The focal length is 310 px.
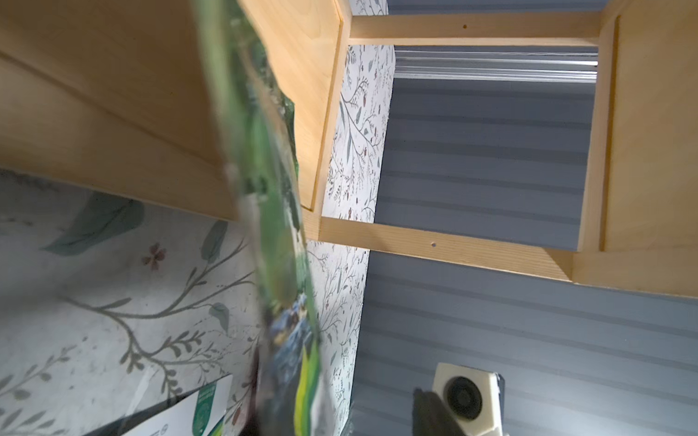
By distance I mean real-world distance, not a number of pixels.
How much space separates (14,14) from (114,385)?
0.366 feet

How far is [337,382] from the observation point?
49.2 cm

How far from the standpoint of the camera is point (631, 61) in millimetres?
186

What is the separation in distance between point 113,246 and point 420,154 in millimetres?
646

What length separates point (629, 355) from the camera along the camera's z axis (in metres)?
0.574

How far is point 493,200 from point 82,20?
679 millimetres

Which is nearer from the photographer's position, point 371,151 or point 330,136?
point 330,136

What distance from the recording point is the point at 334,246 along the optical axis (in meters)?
0.380

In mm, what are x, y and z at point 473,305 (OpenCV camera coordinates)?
(259, 171, 641)

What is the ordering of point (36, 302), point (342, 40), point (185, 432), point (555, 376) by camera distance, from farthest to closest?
point (555, 376) → point (342, 40) → point (185, 432) → point (36, 302)

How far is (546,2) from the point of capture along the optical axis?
51.4 centimetres

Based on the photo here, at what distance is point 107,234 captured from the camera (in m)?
0.105

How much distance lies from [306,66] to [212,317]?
5.89 inches

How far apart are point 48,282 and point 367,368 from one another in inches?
26.48

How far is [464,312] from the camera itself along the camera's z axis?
0.643m

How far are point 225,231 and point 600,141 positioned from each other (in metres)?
0.238

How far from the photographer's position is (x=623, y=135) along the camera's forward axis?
0.608 feet

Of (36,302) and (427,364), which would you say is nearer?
(36,302)

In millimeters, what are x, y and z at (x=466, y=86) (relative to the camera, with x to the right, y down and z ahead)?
(251, -263, 682)

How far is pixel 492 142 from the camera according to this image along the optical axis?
25.98 inches

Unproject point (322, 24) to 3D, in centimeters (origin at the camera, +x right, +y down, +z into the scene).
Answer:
(-1.8, -11.9, 21.1)

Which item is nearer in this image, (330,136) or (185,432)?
(185,432)

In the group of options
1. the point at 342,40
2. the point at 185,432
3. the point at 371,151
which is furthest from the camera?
the point at 371,151
